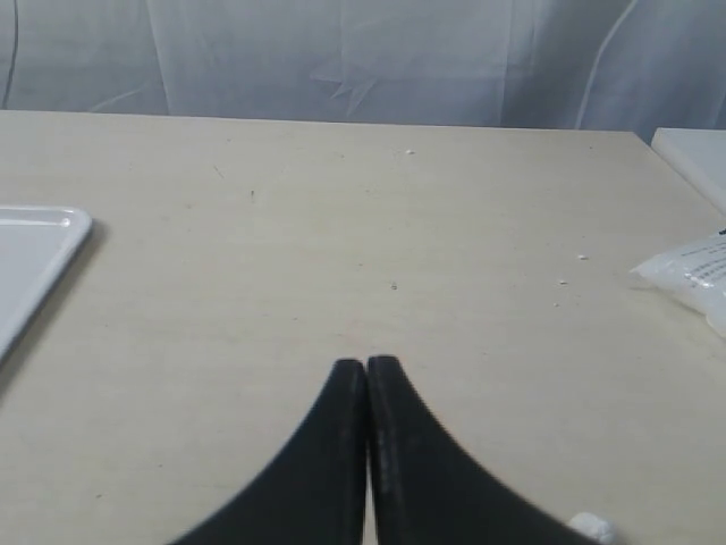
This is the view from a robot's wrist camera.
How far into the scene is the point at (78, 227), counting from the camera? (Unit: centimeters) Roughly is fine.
about 45 centimeters
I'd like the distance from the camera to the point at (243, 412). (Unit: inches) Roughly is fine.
about 13 inches
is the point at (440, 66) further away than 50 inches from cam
nope
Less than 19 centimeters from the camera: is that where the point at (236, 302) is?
nope
